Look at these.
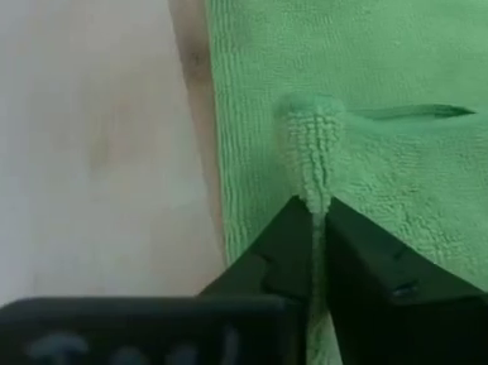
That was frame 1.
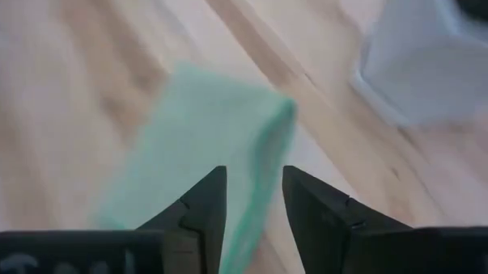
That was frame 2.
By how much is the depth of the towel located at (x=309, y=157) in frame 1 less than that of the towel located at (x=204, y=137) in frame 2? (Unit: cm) 17.6 centimeters
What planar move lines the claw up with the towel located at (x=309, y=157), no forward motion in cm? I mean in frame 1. left: 0.1 centimeters, up: 1.6 centimeters
